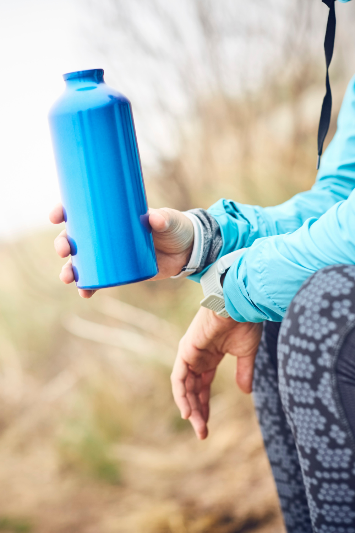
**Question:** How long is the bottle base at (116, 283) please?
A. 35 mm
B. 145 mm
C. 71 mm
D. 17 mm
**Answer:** C

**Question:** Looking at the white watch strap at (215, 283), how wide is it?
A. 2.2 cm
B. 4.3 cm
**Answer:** A

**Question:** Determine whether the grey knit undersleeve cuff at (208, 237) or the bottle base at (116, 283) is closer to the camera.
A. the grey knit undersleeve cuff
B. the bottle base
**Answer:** B

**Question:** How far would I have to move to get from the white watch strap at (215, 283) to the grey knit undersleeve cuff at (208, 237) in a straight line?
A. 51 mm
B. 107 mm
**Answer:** A

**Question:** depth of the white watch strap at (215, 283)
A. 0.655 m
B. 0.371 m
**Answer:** A

